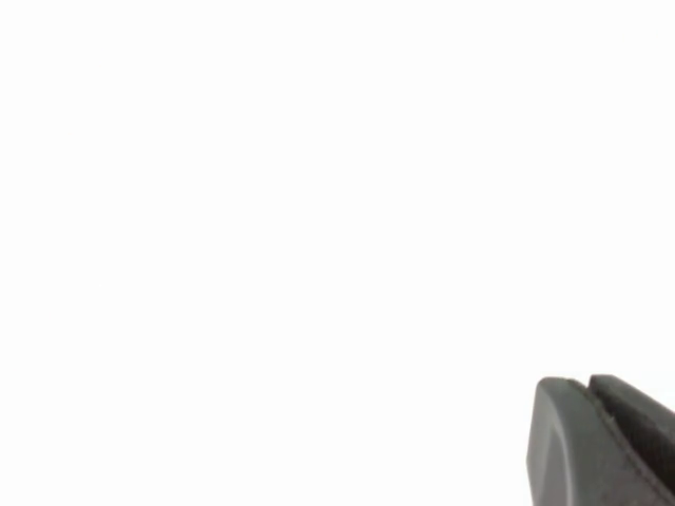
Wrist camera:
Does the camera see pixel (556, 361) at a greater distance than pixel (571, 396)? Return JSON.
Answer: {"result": true}
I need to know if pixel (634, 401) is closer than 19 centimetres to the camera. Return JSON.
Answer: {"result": true}
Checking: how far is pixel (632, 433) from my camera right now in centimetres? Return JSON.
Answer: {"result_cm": 9.4}
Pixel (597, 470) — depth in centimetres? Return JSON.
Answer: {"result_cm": 8.1}
